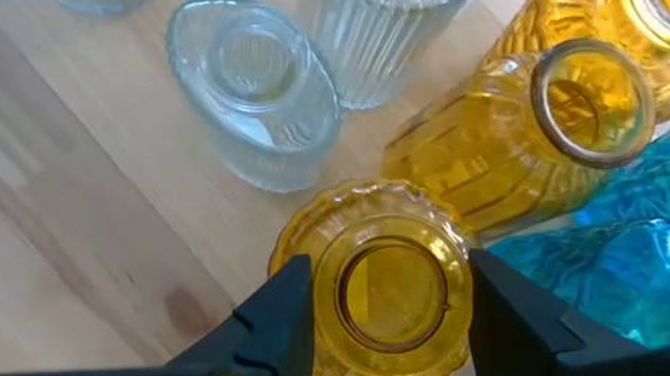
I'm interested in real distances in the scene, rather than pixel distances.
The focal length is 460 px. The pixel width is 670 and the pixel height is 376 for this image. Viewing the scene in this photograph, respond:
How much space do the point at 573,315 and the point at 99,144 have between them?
202 millimetres

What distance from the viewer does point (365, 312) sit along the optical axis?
97 mm

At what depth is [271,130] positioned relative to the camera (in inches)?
5.91

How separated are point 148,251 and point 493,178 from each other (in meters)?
0.18

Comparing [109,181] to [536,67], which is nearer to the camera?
[536,67]

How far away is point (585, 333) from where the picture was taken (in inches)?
2.61

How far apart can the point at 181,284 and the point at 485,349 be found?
0.20 m

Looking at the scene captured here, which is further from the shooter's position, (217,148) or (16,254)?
(16,254)

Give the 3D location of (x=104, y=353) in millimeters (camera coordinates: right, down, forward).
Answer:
(-116, 84, 234)

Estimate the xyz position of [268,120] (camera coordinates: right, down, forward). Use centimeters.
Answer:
(-2.1, -2.1, 14.9)

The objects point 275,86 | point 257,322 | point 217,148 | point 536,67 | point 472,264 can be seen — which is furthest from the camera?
point 217,148

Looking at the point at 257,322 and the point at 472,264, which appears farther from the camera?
the point at 472,264

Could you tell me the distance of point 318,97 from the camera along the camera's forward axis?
15.4 cm

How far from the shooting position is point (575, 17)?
0.529 ft

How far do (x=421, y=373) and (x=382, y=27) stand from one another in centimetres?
10.6

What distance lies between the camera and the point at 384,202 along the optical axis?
0.336ft

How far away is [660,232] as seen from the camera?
0.14 metres

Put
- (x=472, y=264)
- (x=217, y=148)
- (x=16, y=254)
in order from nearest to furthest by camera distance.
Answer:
(x=472, y=264) → (x=217, y=148) → (x=16, y=254)

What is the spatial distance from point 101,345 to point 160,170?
0.325ft

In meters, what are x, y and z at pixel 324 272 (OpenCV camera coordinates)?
(-0.002, 0.018, 0.099)

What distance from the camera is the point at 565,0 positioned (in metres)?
0.16

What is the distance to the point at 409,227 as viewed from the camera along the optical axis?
0.10 meters

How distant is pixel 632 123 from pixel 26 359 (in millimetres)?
275
